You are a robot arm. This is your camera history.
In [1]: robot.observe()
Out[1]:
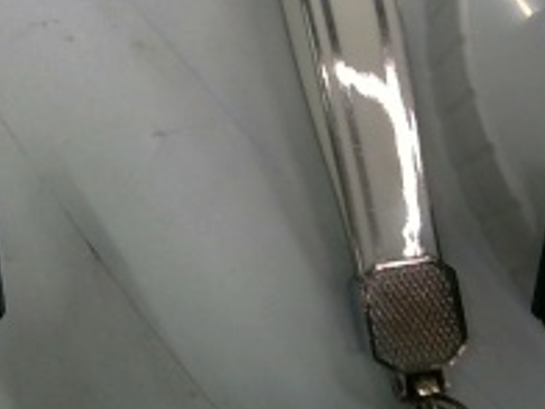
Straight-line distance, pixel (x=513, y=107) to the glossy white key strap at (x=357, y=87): 2.7 cm.
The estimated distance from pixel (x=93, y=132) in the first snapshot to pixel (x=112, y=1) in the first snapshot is 2.9 cm.
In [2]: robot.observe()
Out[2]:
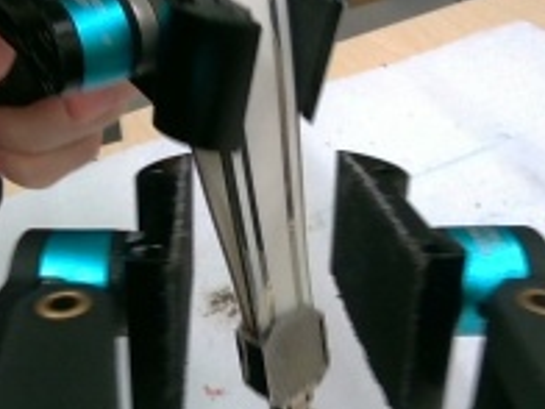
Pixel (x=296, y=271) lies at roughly 11.6 cm from the camera.
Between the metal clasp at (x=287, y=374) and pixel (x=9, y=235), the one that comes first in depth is the metal clasp at (x=287, y=374).
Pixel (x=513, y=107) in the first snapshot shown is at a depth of 10.7 cm.
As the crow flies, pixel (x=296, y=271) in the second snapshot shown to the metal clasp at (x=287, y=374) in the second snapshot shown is 2.1 cm.
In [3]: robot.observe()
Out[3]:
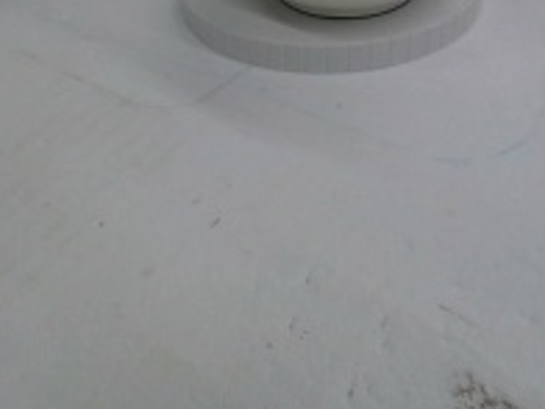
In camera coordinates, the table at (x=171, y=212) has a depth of 23.1 cm.
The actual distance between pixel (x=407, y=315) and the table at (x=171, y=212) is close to 9.3 cm.
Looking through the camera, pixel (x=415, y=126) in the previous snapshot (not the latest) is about 44.7 cm away.
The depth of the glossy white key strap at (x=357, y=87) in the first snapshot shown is 10.3 cm.
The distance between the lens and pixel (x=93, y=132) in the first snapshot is 11.5 cm.
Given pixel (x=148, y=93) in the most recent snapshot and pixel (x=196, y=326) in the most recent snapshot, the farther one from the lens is pixel (x=148, y=93) in the most recent snapshot.
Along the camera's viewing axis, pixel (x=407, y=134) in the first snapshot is 10.4 cm out.
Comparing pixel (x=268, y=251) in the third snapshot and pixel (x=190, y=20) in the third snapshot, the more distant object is pixel (x=190, y=20) in the third snapshot.
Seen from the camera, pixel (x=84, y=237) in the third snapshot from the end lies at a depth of 11.1 cm.
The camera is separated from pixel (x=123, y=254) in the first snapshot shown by 11.1 cm.
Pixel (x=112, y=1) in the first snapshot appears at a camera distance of 12.1 cm.
